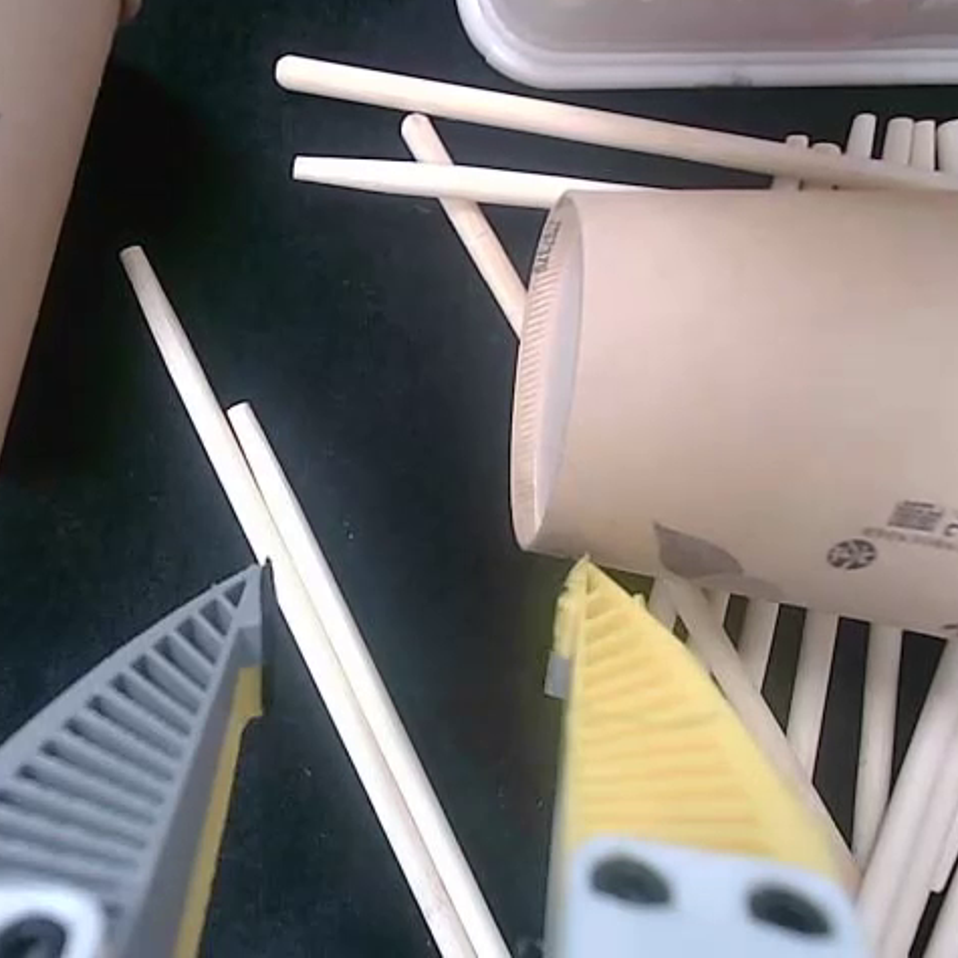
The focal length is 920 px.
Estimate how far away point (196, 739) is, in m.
0.09
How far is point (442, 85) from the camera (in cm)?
17.2
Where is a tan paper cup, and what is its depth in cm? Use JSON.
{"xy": [779, 388], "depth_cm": 11.3}
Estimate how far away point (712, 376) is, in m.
0.12
